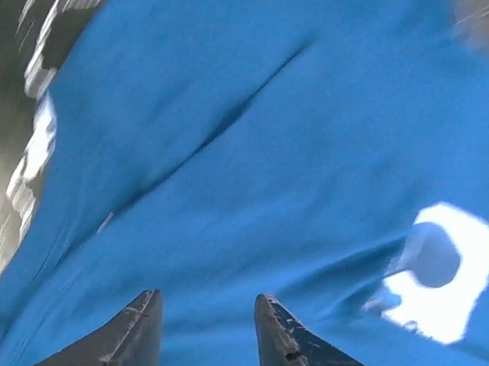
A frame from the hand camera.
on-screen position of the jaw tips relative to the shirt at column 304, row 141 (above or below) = Below.
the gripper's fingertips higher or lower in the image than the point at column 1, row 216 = Lower.
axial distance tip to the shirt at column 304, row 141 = 17.5 cm.
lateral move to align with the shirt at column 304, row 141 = Right: 6.3 cm.
